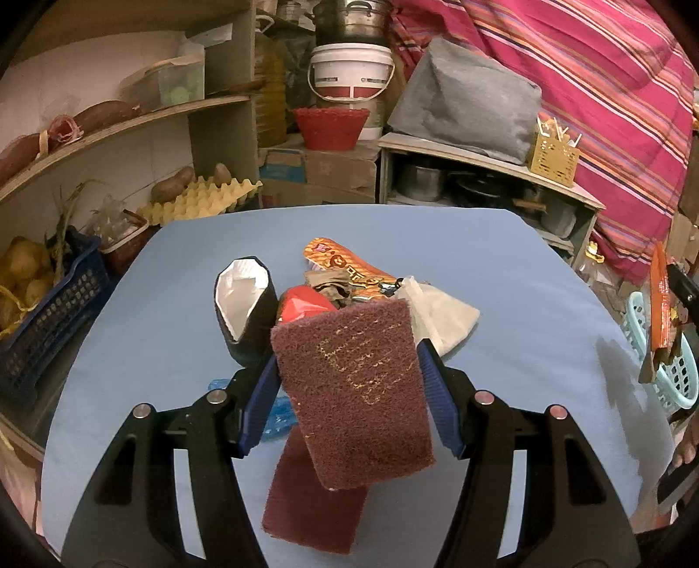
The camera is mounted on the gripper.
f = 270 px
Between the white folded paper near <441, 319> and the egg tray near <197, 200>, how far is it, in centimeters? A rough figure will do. About 67 centimeters
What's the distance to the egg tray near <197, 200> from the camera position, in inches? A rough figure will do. About 24 inches
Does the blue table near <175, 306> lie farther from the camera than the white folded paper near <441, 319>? Yes
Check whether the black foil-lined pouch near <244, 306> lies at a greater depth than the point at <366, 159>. No
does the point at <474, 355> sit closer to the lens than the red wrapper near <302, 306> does No
